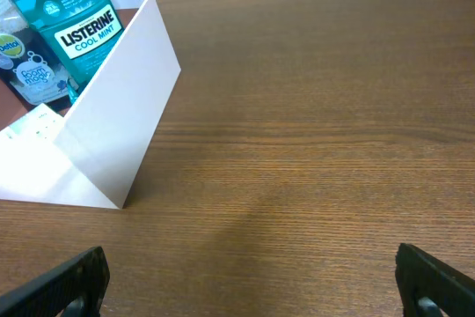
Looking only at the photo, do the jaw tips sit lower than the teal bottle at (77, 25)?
yes

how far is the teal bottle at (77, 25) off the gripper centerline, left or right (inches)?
left: 5.7

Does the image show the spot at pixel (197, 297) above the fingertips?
no

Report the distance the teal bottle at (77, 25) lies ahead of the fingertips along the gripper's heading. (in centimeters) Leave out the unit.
19.7

